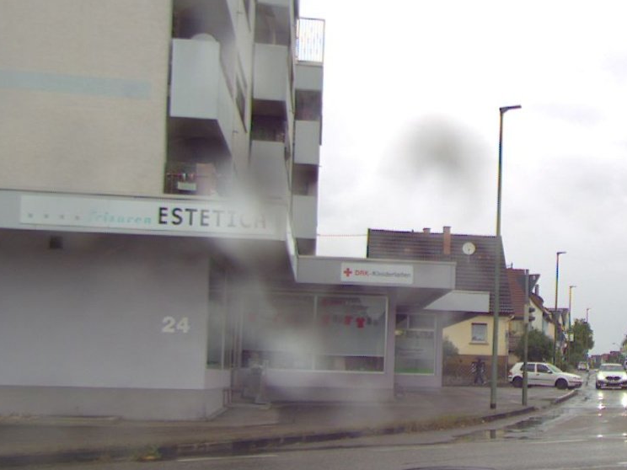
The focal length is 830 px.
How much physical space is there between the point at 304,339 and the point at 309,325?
42cm

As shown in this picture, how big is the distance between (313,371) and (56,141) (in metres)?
9.89

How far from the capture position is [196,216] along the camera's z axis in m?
16.1

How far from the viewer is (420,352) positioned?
31666 millimetres

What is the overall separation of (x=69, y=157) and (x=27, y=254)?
202 centimetres

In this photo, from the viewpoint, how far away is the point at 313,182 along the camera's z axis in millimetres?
35504

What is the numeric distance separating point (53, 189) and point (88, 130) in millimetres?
2087

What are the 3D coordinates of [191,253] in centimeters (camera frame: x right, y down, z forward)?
(-238, 39, 1746)

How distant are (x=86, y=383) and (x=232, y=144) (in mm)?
7334

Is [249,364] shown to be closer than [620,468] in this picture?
No

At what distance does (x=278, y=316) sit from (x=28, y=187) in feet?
32.5

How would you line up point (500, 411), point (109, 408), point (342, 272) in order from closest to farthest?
point (109, 408), point (500, 411), point (342, 272)

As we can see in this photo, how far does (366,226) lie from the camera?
194 feet

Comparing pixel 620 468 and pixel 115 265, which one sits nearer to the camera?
pixel 620 468

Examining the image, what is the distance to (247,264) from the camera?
23.4 metres

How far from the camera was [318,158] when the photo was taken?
3580 cm

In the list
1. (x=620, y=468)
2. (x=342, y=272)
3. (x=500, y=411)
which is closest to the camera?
(x=620, y=468)

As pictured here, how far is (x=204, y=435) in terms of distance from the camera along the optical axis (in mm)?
13088

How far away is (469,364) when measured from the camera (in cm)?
5027

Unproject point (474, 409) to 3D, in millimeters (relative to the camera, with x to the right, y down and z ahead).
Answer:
(3754, 3925, 18951)

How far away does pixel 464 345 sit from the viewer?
54.0m

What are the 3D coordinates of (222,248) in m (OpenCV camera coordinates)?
(-2.05, 0.34, 20.29)
